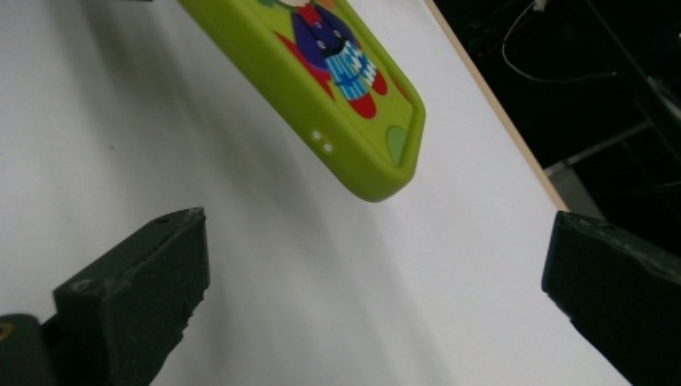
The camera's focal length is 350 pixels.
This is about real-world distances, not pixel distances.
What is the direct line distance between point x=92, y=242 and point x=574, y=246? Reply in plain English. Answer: I get 141 millimetres.
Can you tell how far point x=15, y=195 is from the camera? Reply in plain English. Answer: Its depth is about 109 millimetres.
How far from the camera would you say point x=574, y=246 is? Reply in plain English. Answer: The camera is 80 millimetres from point x=574, y=246.
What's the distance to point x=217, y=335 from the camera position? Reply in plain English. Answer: It's 125 millimetres away.
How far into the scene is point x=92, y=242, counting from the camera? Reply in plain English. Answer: It's about 115 millimetres away.
